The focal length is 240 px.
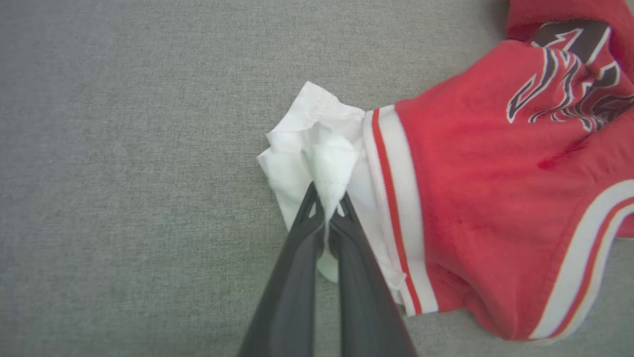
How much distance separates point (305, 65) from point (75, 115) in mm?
143

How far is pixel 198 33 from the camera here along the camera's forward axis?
16.5cm

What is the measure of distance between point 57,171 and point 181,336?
0.365 feet

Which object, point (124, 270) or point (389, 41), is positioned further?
point (389, 41)

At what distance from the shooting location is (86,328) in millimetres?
104

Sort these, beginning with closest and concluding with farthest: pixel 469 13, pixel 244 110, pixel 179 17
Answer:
pixel 244 110 → pixel 179 17 → pixel 469 13

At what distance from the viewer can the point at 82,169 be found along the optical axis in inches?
5.00

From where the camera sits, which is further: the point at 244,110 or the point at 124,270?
the point at 244,110

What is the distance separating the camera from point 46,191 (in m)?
0.121

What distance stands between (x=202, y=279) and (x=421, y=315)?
112mm

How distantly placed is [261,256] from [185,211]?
4.6 centimetres

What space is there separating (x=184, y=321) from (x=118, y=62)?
0.161m

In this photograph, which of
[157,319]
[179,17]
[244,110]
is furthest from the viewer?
[179,17]

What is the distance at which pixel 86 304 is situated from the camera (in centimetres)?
10.7

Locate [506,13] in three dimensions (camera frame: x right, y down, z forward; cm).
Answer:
(17.8, -14.7, 21.7)

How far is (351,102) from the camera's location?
0.516 ft

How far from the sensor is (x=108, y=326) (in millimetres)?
106

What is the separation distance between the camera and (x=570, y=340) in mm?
130

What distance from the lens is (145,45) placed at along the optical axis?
158 millimetres

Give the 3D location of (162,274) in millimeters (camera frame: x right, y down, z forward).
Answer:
(-75, 51, 115)

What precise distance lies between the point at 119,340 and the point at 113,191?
72 mm

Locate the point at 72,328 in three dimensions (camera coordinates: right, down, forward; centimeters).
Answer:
(-11.3, 7.3, 10.3)

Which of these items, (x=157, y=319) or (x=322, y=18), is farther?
(x=322, y=18)
